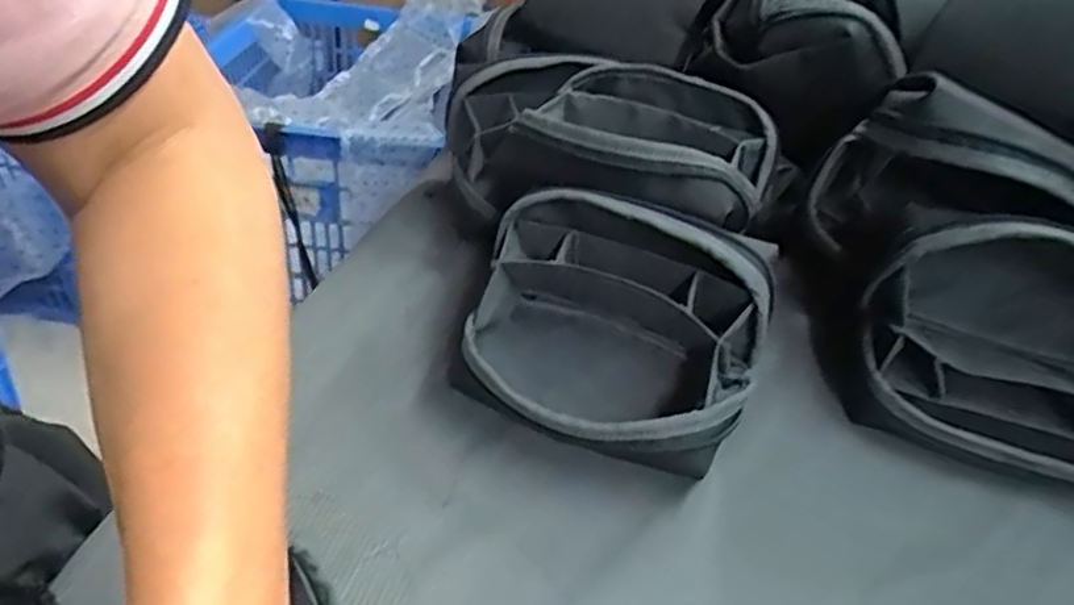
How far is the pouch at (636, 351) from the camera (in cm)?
43.7
